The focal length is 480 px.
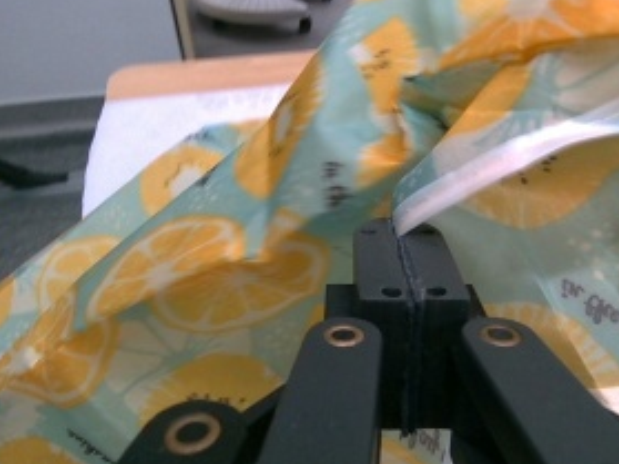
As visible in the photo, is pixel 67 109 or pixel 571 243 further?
pixel 67 109

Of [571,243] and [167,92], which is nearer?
[571,243]

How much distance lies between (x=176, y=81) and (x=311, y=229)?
0.36 metres

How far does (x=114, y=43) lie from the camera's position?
1.33 meters

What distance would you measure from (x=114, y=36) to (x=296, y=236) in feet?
4.59

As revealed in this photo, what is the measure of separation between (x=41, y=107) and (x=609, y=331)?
159.1 centimetres

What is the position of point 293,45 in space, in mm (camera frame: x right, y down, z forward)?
(-54, -686, 1775)

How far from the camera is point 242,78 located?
43.9cm

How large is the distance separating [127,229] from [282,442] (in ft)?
0.65

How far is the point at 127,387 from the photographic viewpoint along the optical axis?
0.501 feet

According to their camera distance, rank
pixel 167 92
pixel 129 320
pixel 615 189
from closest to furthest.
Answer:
pixel 615 189 < pixel 129 320 < pixel 167 92

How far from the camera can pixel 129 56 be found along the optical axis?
1360 millimetres

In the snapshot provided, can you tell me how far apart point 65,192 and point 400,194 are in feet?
4.17

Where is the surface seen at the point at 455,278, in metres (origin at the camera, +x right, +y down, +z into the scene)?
(0.026, 0.008, 0.084)

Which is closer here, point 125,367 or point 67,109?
point 125,367

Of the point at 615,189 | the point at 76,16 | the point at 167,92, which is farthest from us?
the point at 76,16

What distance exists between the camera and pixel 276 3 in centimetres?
177.7

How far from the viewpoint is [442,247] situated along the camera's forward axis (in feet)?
0.31

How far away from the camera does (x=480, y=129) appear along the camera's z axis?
97mm

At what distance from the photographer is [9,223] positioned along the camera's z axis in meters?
1.14

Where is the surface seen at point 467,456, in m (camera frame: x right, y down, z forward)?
(0.024, 0.034, 0.070)

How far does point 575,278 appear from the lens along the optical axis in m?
0.12

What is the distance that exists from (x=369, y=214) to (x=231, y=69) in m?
0.37
